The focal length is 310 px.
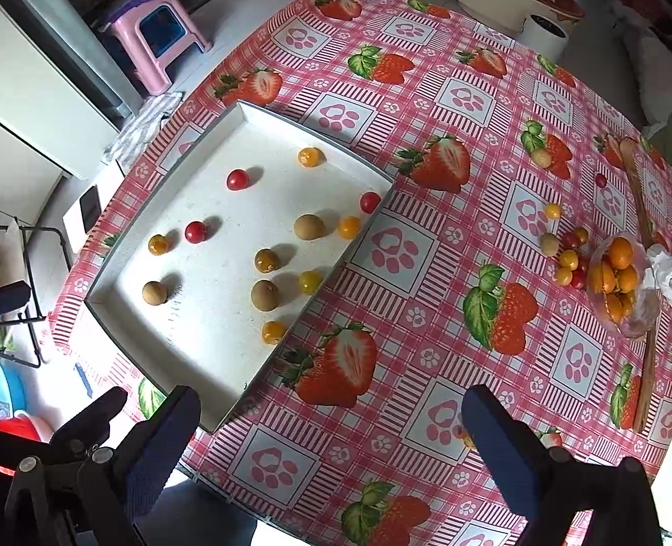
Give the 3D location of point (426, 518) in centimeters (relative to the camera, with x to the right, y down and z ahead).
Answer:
(9.6, 25.1, 23.9)

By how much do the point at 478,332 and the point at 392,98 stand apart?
293mm

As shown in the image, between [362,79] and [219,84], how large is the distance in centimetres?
18.4

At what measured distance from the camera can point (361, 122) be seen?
33.9 centimetres

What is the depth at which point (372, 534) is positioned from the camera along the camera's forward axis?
235 millimetres

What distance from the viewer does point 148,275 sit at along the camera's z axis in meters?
0.298

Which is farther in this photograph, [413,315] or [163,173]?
[163,173]

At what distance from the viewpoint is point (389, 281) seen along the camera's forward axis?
0.969 feet

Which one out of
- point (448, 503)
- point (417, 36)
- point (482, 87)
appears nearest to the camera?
point (448, 503)

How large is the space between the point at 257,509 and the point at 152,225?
0.330 m

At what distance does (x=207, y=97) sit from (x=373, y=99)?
0.676ft

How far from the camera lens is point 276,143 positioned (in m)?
0.331

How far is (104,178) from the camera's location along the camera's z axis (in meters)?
0.765

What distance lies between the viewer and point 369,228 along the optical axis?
307 mm

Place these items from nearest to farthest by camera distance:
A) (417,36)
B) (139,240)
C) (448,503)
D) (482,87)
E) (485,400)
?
(485,400)
(448,503)
(139,240)
(482,87)
(417,36)

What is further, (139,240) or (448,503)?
(139,240)

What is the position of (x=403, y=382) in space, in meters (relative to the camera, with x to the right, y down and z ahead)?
(0.064, 0.102, 0.274)

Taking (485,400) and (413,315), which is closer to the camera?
(485,400)

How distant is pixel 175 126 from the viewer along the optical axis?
11.96 inches

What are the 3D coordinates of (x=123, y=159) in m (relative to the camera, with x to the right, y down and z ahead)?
(-0.856, -0.484, 1.000)

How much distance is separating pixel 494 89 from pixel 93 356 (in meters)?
0.633

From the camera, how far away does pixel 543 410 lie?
0.260 meters

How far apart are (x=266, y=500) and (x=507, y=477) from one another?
0.273 m
